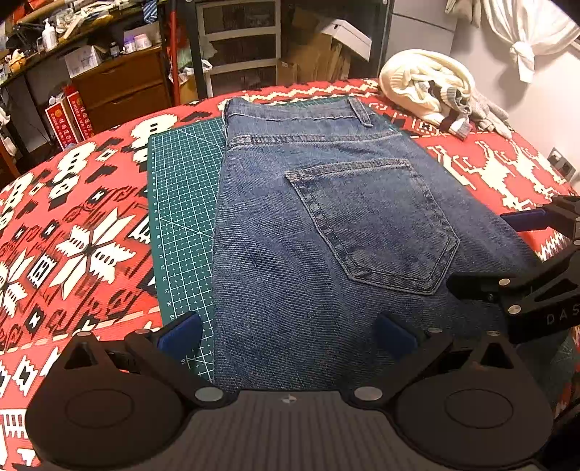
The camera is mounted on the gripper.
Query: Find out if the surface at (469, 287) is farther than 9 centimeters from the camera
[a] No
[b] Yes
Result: b
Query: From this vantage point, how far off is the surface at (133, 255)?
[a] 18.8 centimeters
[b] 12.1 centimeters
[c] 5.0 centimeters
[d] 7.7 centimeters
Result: a
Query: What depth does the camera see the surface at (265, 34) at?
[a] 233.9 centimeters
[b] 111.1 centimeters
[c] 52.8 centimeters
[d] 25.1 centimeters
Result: b
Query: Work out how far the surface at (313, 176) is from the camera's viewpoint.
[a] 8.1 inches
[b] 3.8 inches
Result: a
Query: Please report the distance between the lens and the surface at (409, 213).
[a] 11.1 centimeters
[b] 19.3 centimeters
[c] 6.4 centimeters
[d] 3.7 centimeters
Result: b
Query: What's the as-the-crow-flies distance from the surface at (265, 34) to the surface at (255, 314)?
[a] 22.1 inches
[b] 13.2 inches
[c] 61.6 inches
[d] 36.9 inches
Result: c
